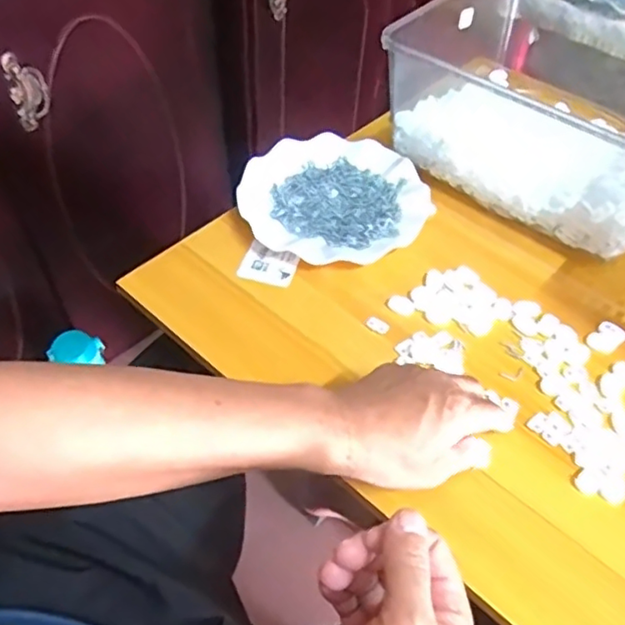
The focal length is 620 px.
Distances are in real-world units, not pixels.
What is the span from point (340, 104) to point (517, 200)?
500mm

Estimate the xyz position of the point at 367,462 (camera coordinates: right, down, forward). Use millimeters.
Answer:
(34, 94, 385)

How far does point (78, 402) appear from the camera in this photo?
1.022ft

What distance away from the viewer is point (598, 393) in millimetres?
498

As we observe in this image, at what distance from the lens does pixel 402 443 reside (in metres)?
0.387

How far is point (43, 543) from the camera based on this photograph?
0.444 meters

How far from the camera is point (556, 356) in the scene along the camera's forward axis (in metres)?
0.520

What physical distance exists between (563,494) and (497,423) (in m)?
0.069

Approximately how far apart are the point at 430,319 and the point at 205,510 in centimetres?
26.2

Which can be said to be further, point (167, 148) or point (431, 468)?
point (167, 148)

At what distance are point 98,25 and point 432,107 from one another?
39.4 centimetres

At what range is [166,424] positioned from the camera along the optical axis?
33.5 cm

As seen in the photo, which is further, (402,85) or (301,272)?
(402,85)

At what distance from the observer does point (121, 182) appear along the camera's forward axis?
0.844 m

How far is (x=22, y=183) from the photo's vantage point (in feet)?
2.533

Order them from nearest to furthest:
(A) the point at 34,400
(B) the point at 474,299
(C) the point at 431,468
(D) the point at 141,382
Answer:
(A) the point at 34,400, (D) the point at 141,382, (C) the point at 431,468, (B) the point at 474,299

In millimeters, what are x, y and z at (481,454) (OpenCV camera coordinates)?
(119, 101, 439)

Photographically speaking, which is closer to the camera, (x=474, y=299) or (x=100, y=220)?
(x=474, y=299)

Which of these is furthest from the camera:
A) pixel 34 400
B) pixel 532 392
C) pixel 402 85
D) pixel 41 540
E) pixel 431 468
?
pixel 402 85

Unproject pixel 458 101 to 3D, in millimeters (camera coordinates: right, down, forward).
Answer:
(171, -247, 724)

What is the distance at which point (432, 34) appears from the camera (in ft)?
2.145

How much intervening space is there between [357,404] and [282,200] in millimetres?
286

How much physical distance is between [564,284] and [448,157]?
0.555 feet
